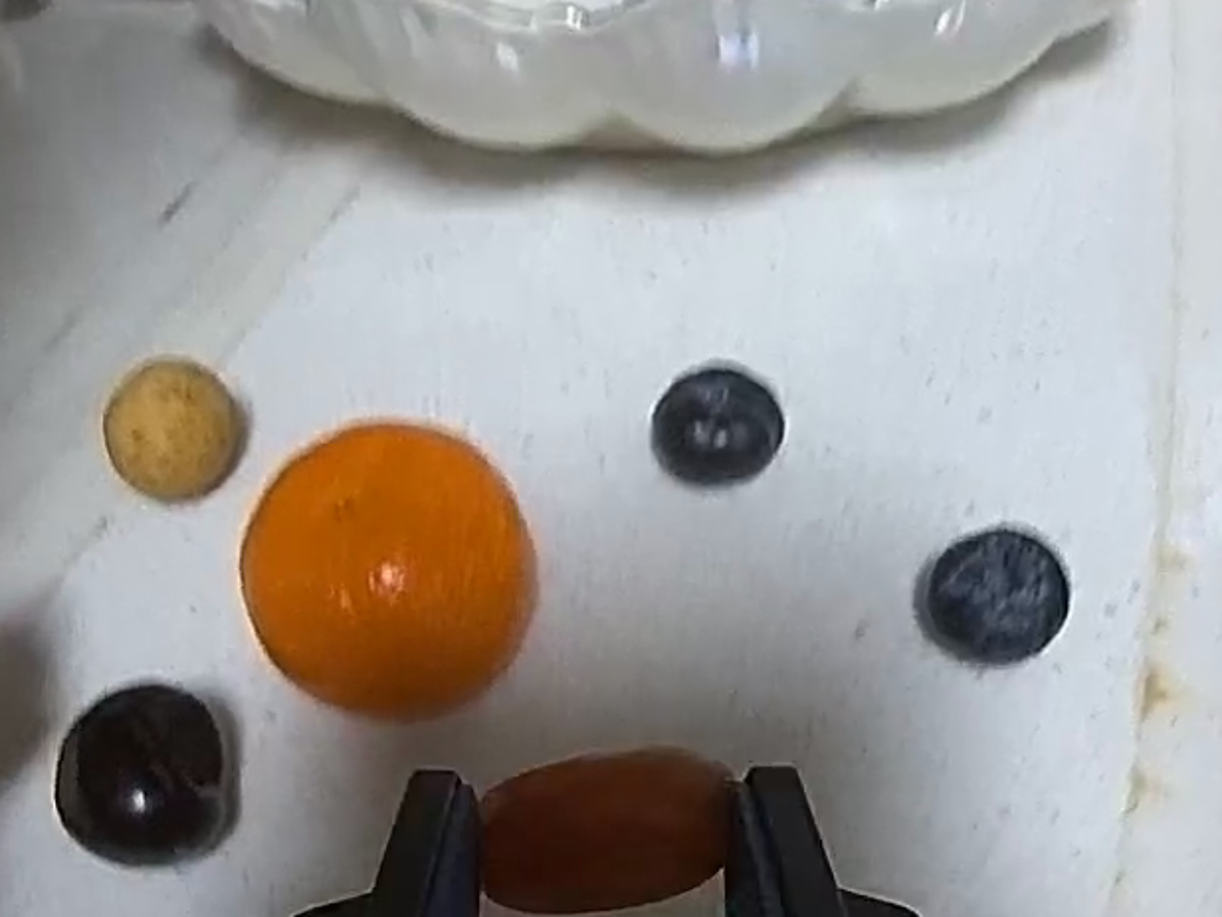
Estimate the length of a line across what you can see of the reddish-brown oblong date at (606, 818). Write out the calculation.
Physical size ~ 1.6 cm
Opposite edges: (600, 755), (617, 911)
Size in pixels = sqrt((617 - 600)**2 + (911 - 755)**2) = 157 px
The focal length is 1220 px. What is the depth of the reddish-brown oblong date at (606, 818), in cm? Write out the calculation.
Depth = focal length * physical size / size in pixels = 1220 * 1.6 / 157 = 12.4 cm
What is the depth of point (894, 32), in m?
0.206
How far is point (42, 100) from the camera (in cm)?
35.1
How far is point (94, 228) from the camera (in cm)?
29.4
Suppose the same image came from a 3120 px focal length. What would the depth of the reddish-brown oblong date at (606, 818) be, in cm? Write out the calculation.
Depth = focal length * physical size / size in pixels = 3120 * 1.6 / 157 = 31.8 cm
